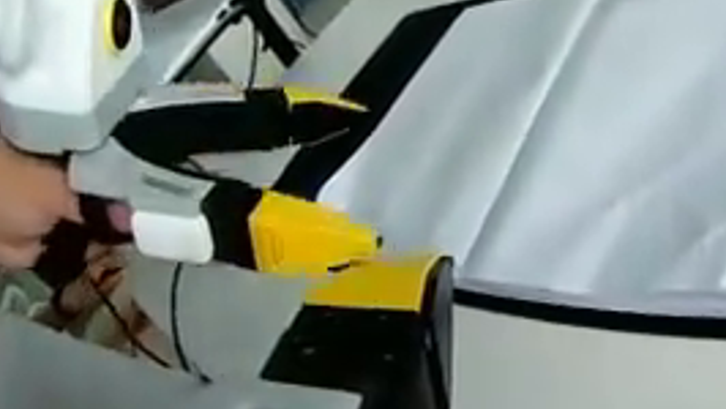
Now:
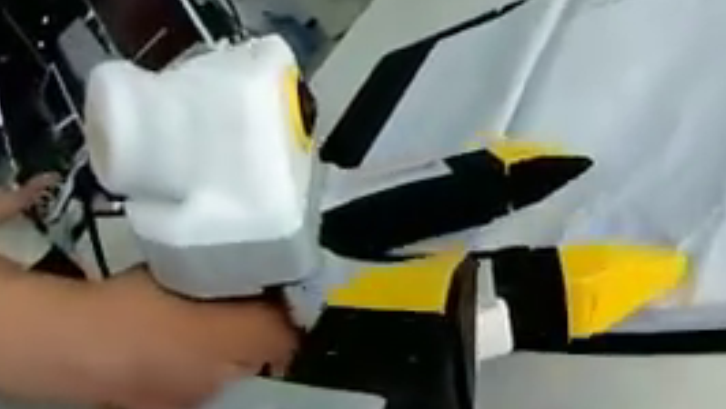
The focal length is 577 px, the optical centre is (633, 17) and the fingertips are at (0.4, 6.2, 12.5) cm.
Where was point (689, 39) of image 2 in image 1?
out of view
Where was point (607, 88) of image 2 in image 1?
[644, 79]
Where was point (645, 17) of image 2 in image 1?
[684, 16]
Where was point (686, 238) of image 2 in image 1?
[714, 230]
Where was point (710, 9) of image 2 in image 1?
out of view
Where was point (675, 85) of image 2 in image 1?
[711, 85]
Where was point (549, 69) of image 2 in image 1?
[587, 54]
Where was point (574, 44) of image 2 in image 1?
[613, 34]
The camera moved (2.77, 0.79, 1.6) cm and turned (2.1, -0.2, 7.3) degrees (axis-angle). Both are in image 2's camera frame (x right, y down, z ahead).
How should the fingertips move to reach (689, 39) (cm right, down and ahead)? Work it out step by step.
Same point in image 1: out of view, so can't triangulate
Depth by eye ~ 32.6 cm
Right of the camera = (x - centre x) * depth / focal length = (689 - 633) * 32.6 / 577 = 3.2 cm
Down from the camera = (y - centre y) * depth / focal length = (39 - 17) * 32.6 / 577 = 1.2 cm
Offset = (right, down, depth) - fingertips = (3.2, 1.2, 32.6) - (0.4, 6.2, 12.5) = (2.8, -5.0, 20.1) cm
Is that point where the fingertips would close? no
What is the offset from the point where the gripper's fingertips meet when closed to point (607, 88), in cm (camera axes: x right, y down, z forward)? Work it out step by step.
Same point in image 1: (644, 79)
Lens distortion: small
Without the rotation = (644, 79) rotated by (-2.1, 0.2, -7.3) degrees = (655, 98)
Shift in x = 655 - 607 = 48 px
Pixels from centre = 655 - 633 = 22 px
Depth = (focal length * move right - pixels from centre * move ahead) / shift = (577 * 2.77 - 22 * 1.6) / 48 = (1598.29 - 35.2) / 48 = 1563.09 / 48 = 32.6 cm
Right of the camera = (x - centre x) * depth / focal length = (607 - 633) * 32.6 / 577 = -1.5 cm
Down from the camera = (y - centre y) * depth / focal length = (88 - 17) * 32.6 / 577 = 4.0 cm
Offset = (right, down, depth) - fingertips = (-1.5, 4.0, 32.6) - (0.4, 6.2, 12.5) = (-1.9, -2.2, 20.1) cm
Is that point where the fingertips would close? no
